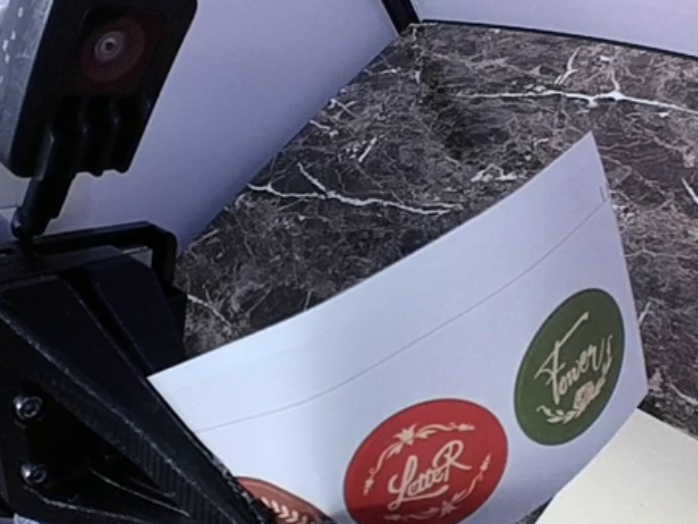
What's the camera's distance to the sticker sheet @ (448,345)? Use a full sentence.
Relative to the camera, the sticker sheet @ (448,345) sits at a depth of 3.6 inches.
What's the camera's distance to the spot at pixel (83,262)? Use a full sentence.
Relative to the camera, the spot at pixel (83,262) sits at a depth of 4.9 inches.
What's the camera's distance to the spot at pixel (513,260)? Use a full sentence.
Relative to the camera, the spot at pixel (513,260) sits at a depth of 3.6 inches.
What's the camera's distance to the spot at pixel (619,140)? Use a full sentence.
Relative to the camera, the spot at pixel (619,140) sits at a depth of 17.6 inches.
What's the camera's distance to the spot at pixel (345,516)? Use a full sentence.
Relative to the camera, the spot at pixel (345,516) sits at a depth of 3.7 inches.
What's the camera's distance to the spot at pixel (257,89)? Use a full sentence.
Relative to the camera, the spot at pixel (257,89) sits at a depth of 26.3 inches.
